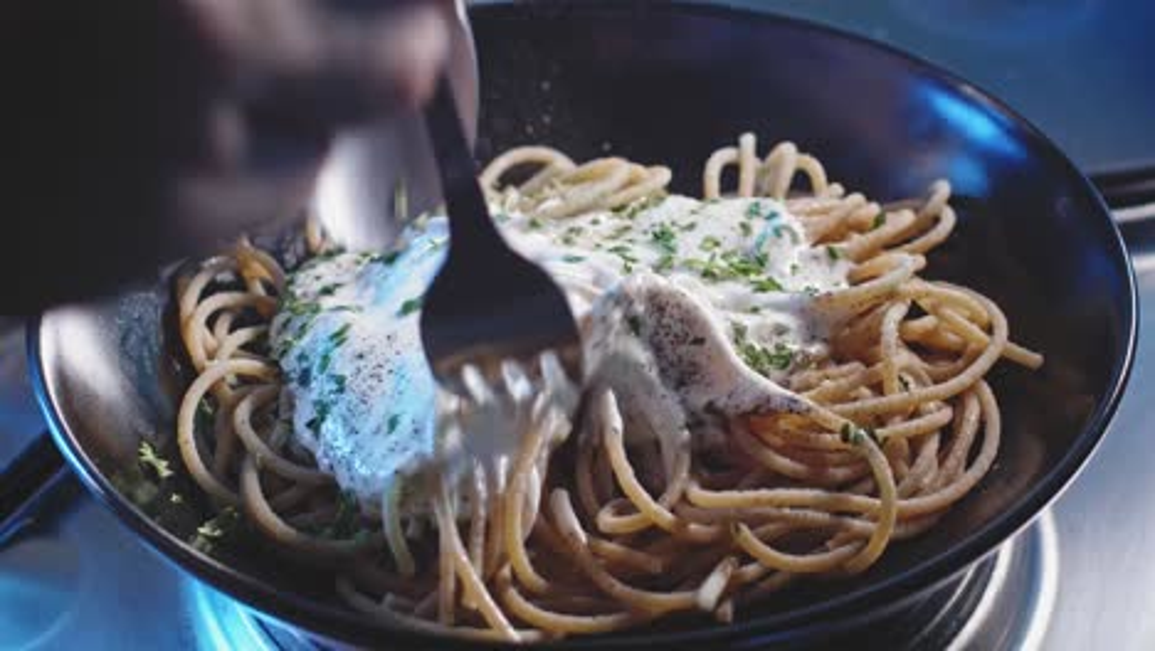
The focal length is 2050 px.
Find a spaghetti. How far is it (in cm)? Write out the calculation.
Location: (615, 482)
Edge pixels: (208, 489), (1037, 363)
Size in pixels = √((1037 - 208)² + (489 - 363)²) = 839 px
Physical size ≈ 15.8 cm
Depth = focal length × physical size / size in pixels = 2050 × 15.8 / 839 = 38.6 cm
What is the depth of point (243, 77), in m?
0.31
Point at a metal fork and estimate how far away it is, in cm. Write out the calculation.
Location: (484, 279)
Edge pixels: (438, 82), (502, 383)
Size in pixels = √((502 - 438)² + (383 - 82)²) = 308 px
Physical size ≈ 5.5 cm
Depth = focal length × physical size / size in pixels = 2050 × 5.5 / 308 = 36.6 cm
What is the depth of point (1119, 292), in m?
0.39
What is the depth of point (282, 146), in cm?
31.4
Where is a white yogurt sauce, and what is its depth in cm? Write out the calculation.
Location: (596, 265)
Edge pixels: (285, 373), (847, 265)
Size in pixels = √((847 - 285)² + (373 - 265)²) = 572 px
Physical size ≈ 11.2 cm
Depth = focal length × physical size / size in pixels = 2050 × 11.2 / 572 = 40.1 cm
